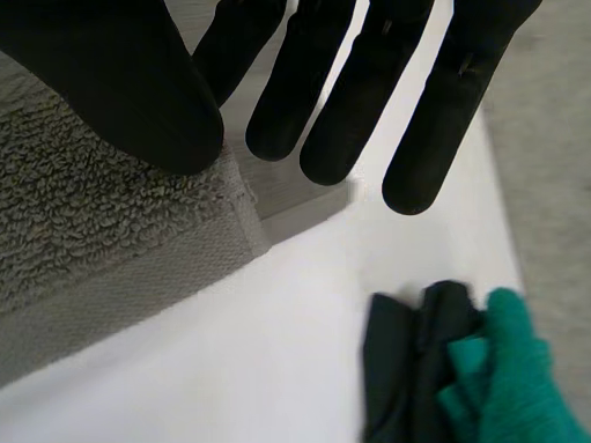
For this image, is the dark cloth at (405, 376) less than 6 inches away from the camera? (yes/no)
no
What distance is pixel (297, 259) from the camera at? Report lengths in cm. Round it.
30 centimetres
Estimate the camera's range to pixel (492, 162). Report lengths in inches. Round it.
26 inches
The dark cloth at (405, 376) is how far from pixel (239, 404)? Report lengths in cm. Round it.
14 centimetres
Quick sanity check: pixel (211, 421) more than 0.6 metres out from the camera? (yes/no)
no
